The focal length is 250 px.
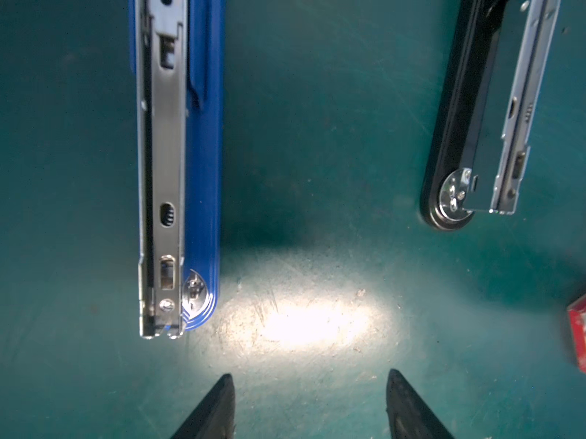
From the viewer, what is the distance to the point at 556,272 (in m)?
0.17

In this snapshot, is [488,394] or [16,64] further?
[488,394]

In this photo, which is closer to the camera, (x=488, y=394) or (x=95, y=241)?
(x=95, y=241)

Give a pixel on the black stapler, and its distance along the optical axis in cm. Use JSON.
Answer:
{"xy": [456, 125], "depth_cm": 13.4}

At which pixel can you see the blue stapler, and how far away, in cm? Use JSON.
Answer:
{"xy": [197, 152], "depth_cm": 11.9}

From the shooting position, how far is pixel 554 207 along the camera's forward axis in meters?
0.16

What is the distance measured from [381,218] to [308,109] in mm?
72

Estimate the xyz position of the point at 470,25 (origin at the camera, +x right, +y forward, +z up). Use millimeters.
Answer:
(93, 127, 95)

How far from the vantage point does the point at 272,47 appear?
0.12 metres

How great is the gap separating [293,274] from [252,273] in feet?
0.08

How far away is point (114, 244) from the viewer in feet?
0.42

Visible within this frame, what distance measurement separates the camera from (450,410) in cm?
18.5

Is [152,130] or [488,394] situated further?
[488,394]

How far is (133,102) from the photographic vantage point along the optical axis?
0.12 metres

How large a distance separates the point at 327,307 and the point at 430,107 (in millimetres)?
127

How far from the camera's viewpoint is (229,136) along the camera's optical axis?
0.419 ft

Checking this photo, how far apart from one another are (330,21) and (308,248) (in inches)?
4.32

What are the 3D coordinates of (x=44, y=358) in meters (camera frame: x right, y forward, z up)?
(-0.129, 0.135, -0.068)

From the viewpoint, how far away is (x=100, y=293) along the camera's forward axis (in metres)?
0.13
